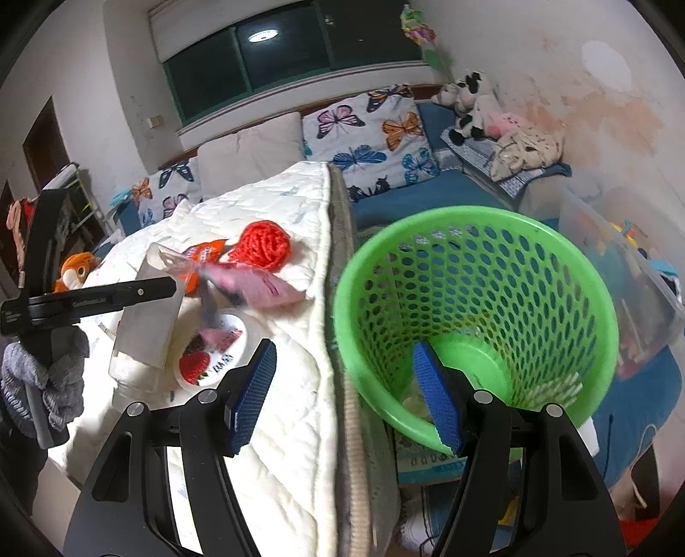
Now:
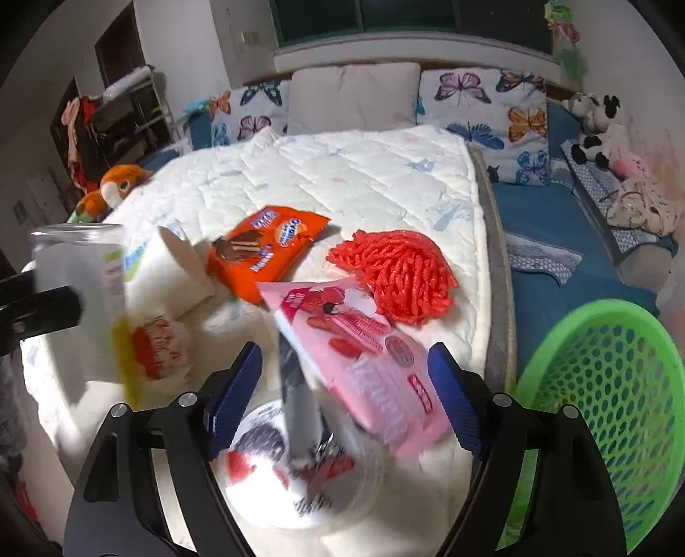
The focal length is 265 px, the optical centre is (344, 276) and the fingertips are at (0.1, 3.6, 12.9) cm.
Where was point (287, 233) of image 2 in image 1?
[204, 254]
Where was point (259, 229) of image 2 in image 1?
[188, 258]
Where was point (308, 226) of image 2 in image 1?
[216, 247]
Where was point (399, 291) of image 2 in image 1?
[256, 250]
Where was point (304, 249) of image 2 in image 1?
[216, 258]
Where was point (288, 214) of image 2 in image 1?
[204, 245]
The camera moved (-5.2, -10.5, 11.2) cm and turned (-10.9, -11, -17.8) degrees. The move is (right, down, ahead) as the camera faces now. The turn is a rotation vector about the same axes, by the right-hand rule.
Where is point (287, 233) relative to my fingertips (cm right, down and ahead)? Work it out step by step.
Match in image 1: (204, 254)
Lens distortion: too large to triangulate
Estimated depth: about 24.2 cm
Right of the camera: about -5.3 cm
Down from the camera: about -4.1 cm
From the fingertips = (right, down, depth) - fingertips = (-5.3, -4.1, 24.2) - (0.1, 3.6, 12.9) = (-5.4, -7.7, 11.3) cm
Between the fingers? no
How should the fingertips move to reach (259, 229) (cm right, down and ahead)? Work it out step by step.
Match in image 1: (188, 258)
Lens distortion: too large to triangulate
Estimated depth: about 24.7 cm
Right of the camera: about -8.3 cm
Down from the camera: about -4.6 cm
From the fingertips = (right, down, depth) - fingertips = (-8.3, -4.6, 24.7) - (0.1, 3.6, 12.9) = (-8.4, -8.2, 11.8) cm
Between the fingers? no
